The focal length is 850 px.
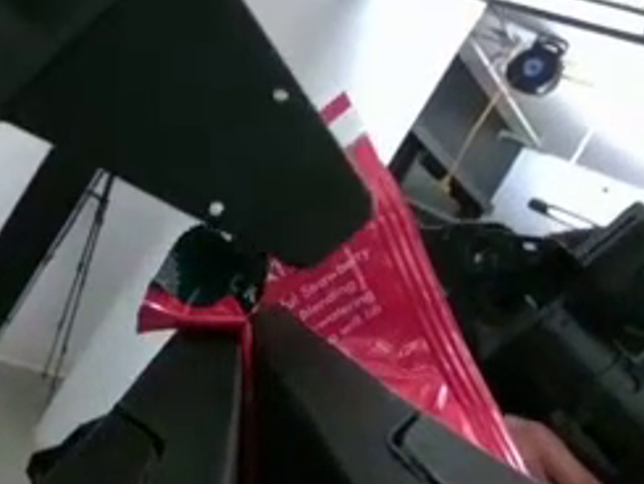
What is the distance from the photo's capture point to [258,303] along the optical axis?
10.3 centimetres

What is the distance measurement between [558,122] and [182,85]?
16.721 feet

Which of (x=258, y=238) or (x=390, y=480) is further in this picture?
(x=258, y=238)

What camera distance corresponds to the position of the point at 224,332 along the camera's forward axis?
3.63 inches

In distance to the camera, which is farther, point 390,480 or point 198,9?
point 198,9

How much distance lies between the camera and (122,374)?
10.364 feet

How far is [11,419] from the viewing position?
3.258m

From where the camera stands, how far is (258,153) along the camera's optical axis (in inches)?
3.88

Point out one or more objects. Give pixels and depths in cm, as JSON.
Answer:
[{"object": "red foil", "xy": [377, 298], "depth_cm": 11.1}]

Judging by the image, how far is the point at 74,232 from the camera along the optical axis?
11.596ft

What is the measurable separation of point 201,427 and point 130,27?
0.047 m

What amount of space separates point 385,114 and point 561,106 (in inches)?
74.91

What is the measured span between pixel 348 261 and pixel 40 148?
3.190m

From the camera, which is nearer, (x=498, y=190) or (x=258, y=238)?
(x=258, y=238)

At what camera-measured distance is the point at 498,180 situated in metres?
5.299

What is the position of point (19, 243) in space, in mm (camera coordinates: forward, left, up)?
(650, 240, -2)

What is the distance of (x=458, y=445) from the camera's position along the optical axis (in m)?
0.071

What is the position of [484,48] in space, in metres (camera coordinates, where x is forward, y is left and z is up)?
(4.866, -0.855, 1.057)
